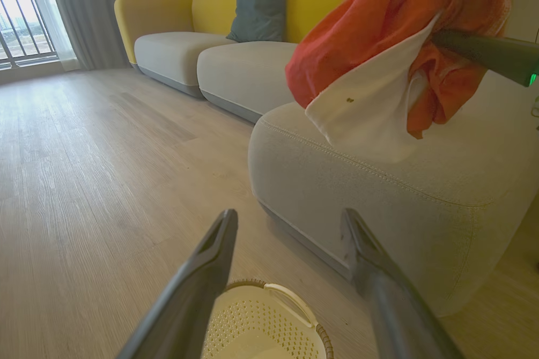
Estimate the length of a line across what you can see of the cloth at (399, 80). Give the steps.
Actual size: about 15.2 cm
Edge pixels: (287, 80), (480, 80)
Size in pixels = 480 - 287 = 193 px
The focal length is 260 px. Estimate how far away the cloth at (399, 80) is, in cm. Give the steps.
Distance from the camera = focal length * actual size / size in pixels = 260 * 15.2 / 193 = 20.5 cm
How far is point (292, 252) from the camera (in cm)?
72.2
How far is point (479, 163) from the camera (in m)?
0.411
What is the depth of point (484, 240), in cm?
37.3
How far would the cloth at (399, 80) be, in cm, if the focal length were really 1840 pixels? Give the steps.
Distance from the camera = focal length * actual size / size in pixels = 1840 * 15.2 / 193 = 144.9 cm
